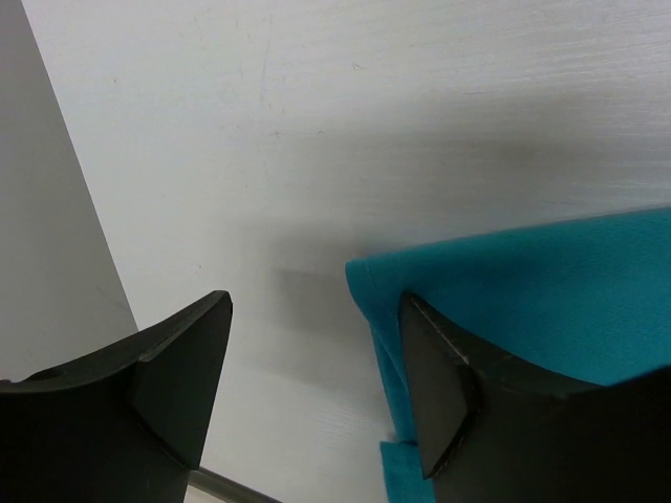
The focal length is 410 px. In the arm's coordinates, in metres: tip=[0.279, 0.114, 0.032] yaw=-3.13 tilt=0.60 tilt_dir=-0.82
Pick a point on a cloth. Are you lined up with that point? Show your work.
Cloth: pixel (571, 296)
Where the gripper would land if it went straight down: (340, 272)
Error right in the image ≈ 0.082 m
Error up in the image ≈ 0.012 m (as if seen from straight overhead; perspective puts the point's pixel below the landing spot)
Image right, in the arm's axes = (cos(yaw), sin(yaw)) = (cos(-3.13), sin(-3.13)) = (-1.000, -0.012)
Image up, in the arm's axes = (-sin(yaw), cos(yaw)) = (0.012, -1.000)
Move = error right × image right + error up × image up = 0.082 × (-1.000, -0.012) + 0.012 × (0.012, -1.000) = (-0.082, -0.013) m
Target = tip + move = (0.279, 0.114) + (-0.082, -0.013) = (0.197, 0.101) m
Length of the move = √((-0.082)² + (-0.013)²) = 0.083 m
Lined up (within 0.02 m)? 0.083 ≥ 0.02, so no
